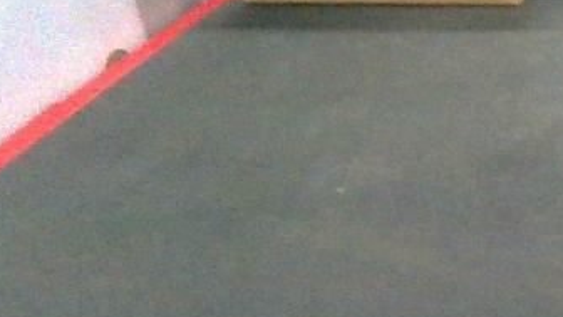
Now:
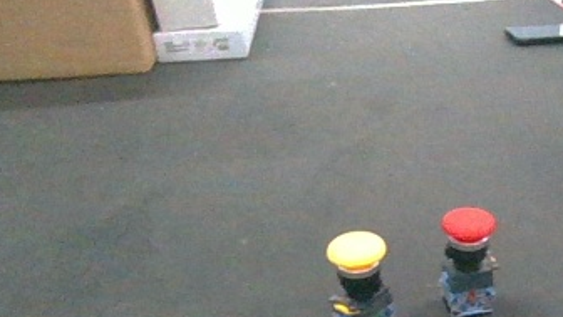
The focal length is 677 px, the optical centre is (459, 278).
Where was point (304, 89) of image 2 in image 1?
out of view
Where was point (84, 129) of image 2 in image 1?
[473, 56]
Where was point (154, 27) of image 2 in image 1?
out of view
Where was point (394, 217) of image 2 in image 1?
out of view
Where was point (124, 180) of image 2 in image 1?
[521, 110]
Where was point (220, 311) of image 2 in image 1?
out of view
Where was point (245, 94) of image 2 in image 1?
out of view
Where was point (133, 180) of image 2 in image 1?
[529, 111]
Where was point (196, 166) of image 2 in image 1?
out of view
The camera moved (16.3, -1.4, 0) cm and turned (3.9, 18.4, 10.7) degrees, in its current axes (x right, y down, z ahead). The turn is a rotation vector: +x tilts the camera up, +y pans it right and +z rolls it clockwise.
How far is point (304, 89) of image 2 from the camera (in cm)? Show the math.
Match in image 1: out of view, so can't triangulate
Depth by eye: about 96.2 cm
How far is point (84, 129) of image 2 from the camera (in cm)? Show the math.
Match in image 1: (473, 56)
Lens distortion: small
With the camera's turn undone = (473, 56) rotated by (-3.9, -18.4, -10.7) degrees = (213, 117)
Shift in x = 213 - 84 = 129 px
Pixels from centre = 213 - 459 = -246 px
Depth = (focal length * move right - pixels from centre * move ahead) / shift = (677 * 16.3 - (-246) * 0) / 129 = (11035.1 - 0) / 129 = 11035.1 / 129 = 85.5 cm
